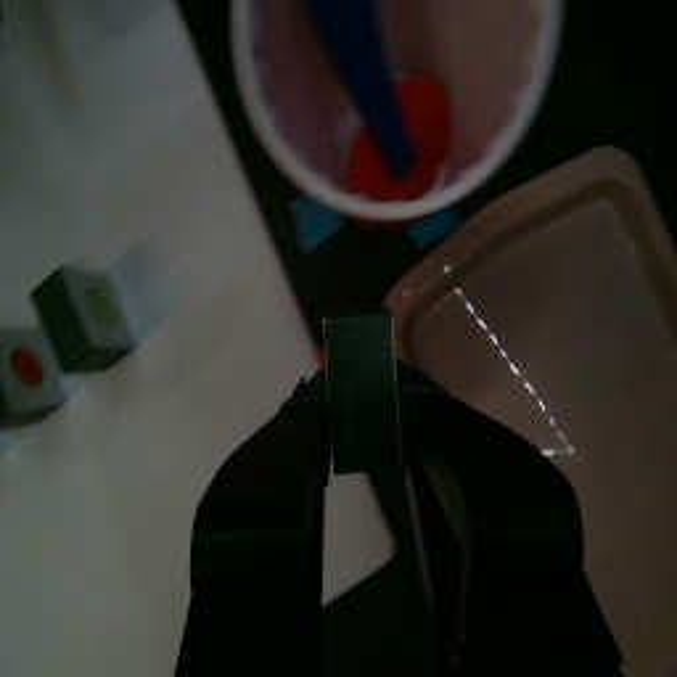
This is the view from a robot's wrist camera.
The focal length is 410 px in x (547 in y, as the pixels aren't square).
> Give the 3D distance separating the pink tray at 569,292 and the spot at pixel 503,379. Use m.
Around 0.048 m.
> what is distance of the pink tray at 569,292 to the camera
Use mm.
Around 215 mm.
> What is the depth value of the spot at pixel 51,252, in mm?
Around 247 mm.
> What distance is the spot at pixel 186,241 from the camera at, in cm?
Around 23.7 cm.
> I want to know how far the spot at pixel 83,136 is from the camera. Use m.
Around 0.245 m.
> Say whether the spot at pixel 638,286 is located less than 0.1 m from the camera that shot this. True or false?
False.
